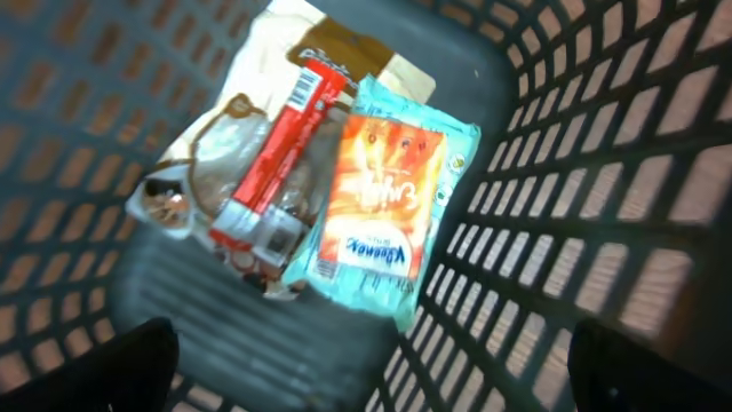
**Which way is the pale green crinkled plastic packet seen at (367,291) from the fingertips, left or right, and how far? Use mm. Roughly is fine. Return JSON. Count right as positive.**
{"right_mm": 1}

**Does the TCP fall short of the pale green crinkled plastic packet seen at (367,291) after 170mm along its heading? Return JSON.**
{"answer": false}

